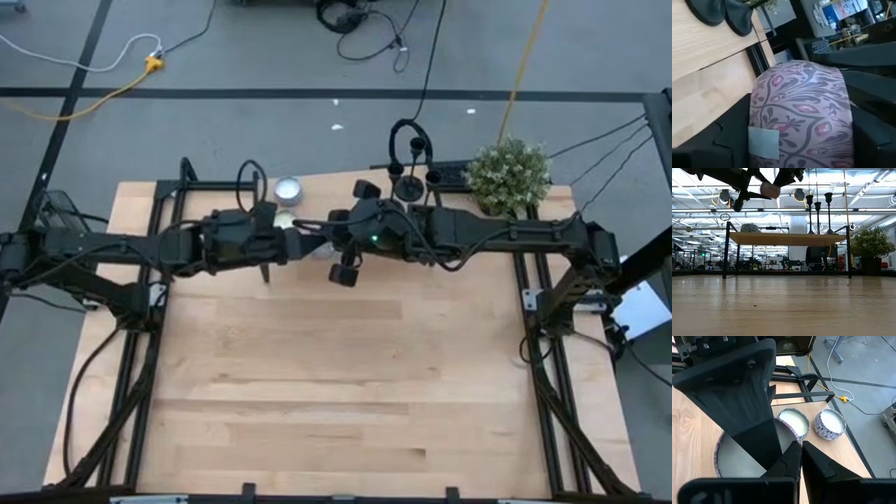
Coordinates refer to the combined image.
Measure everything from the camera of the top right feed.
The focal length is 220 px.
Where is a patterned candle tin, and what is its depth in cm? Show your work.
Pixel: (802, 117)
Endpoints: (749, 121), (852, 121)
Apparent size = 852 - 749 = 103 px
True size ≈ 3.6 cm
Distance = focal length * true size / apparent size = 220 * 3.6 / 103 = 7.7 cm
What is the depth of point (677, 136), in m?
0.348
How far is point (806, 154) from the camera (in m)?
0.070
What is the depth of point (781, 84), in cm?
8.5
